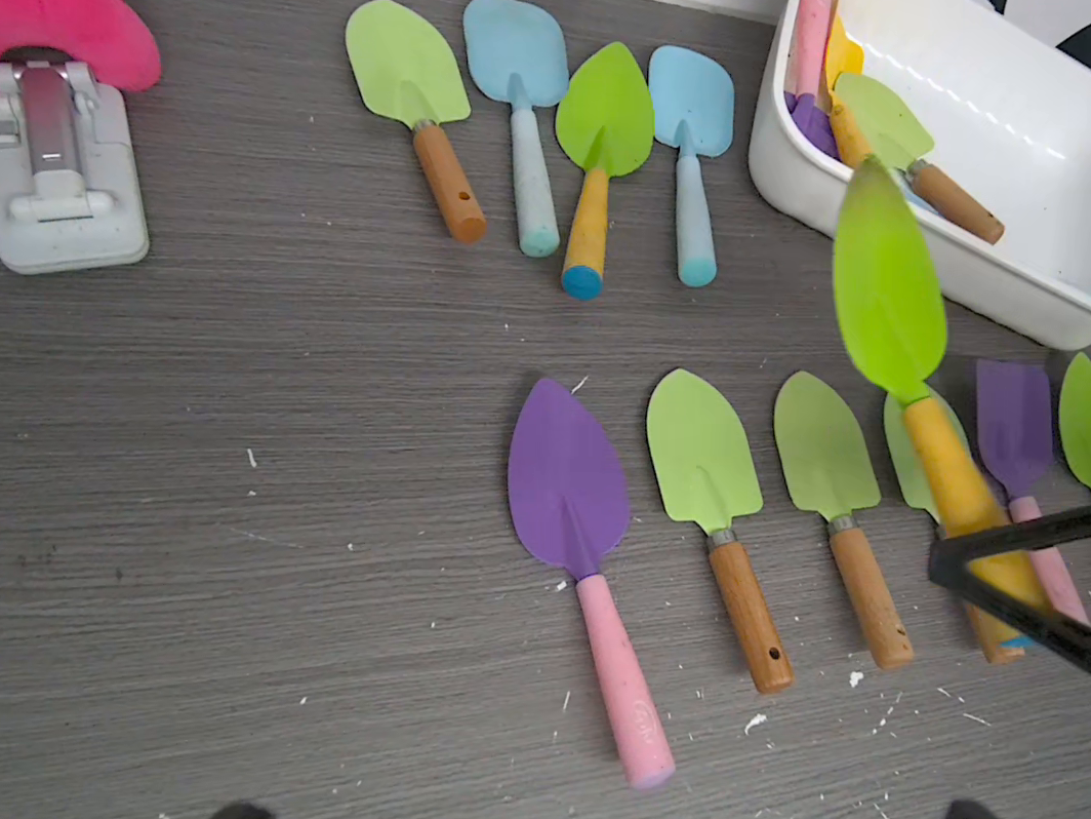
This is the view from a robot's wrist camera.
<question>If the purple shovel at [1016, 406] drifted to the right in the image, would it gain clearance from the light green blade at [702, 458]?
(A) no
(B) yes</question>
<answer>B</answer>
<question>A vertical partition drawn in the image halfway between the light green blade at [702, 458] and the purple shovel at [1016, 406] splits the picture in two. Which part holds the purple shovel at [1016, 406]: right or left?
(A) right
(B) left</question>
<answer>A</answer>
